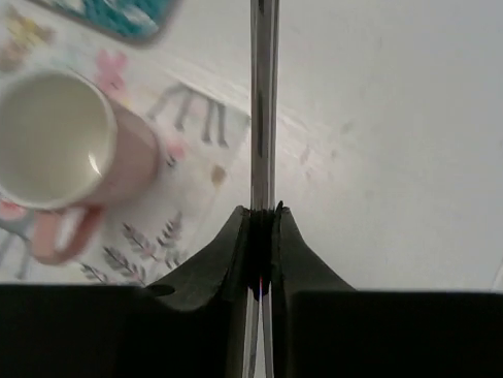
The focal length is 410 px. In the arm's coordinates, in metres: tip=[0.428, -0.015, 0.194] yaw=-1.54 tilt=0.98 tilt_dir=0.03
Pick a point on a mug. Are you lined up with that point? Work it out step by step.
Mug: pixel (58, 147)
Spot straight below the gripper: (274, 213)
Offset right in the image ≈ -0.131 m
Offset up in the image ≈ 0.039 m
Image right, in the arm's axes = (cos(yaw), sin(yaw)) = (cos(-1.54), sin(-1.54)) = (0.031, -1.000)
Image up, in the arm's axes = (-sin(yaw), cos(yaw)) = (1.000, 0.031)
Move = offset right × image right + offset up × image up = -0.131 × (0.031, -1.000) + 0.039 × (1.000, 0.031) = (0.035, 0.132) m
Goal = tip + move = (0.428, -0.015) + (0.035, 0.132) = (0.463, 0.117) m
Length of the move = √(0.035² + 0.132²) = 0.137 m
Lined up (within 0.02 m)? 0.137 ≥ 0.02, so no
